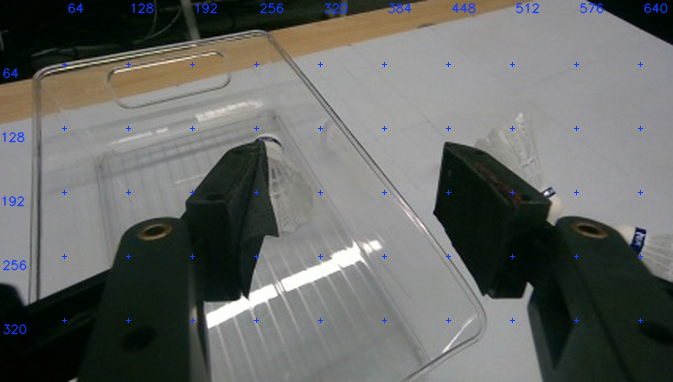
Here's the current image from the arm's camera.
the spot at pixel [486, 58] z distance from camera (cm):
40.9
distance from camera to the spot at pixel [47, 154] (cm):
18.2
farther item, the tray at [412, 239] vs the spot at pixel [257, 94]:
spot at pixel [257, 94]
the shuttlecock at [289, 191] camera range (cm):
25.6
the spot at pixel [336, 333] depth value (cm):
20.2
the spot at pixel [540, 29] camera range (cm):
46.4
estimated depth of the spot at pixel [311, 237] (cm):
24.1
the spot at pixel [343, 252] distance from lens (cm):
23.6
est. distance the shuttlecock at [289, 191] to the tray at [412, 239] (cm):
11.3
